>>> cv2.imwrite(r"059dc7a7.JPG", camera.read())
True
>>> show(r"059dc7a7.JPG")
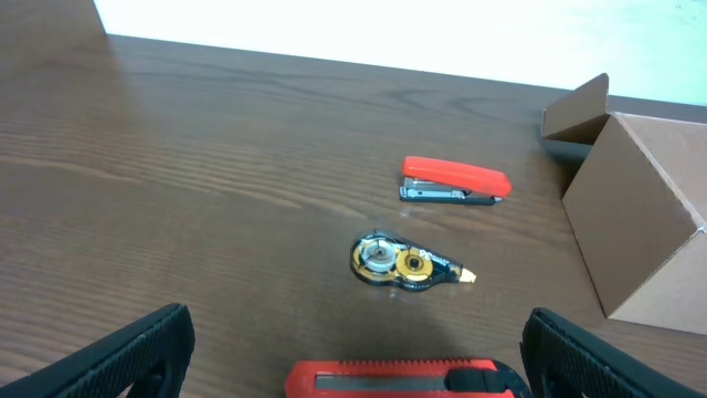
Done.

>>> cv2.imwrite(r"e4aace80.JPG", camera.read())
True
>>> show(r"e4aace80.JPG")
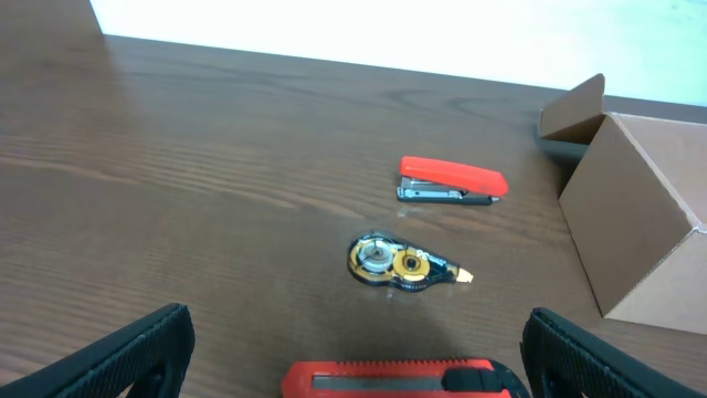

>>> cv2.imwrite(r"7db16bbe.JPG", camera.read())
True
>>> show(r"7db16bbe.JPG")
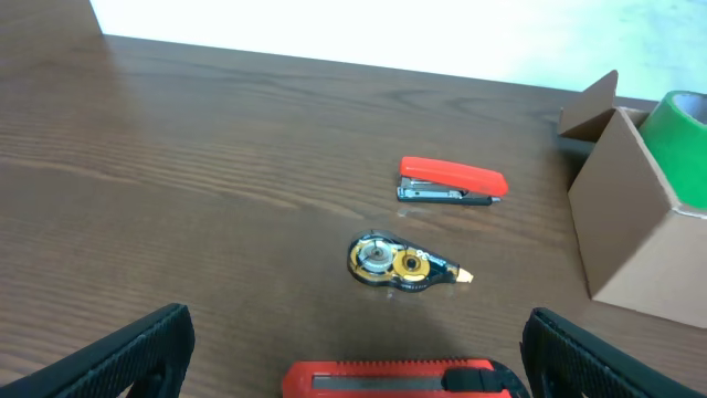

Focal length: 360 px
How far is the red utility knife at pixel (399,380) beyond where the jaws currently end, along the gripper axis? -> around 75 mm
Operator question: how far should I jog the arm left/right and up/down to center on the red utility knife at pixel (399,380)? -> right by 27 mm / down by 120 mm
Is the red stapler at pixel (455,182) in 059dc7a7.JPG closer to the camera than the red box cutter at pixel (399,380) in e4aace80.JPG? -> no
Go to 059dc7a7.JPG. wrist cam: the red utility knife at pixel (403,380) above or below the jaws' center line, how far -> down by 119 mm
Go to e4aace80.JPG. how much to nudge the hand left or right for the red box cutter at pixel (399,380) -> right by 27 mm
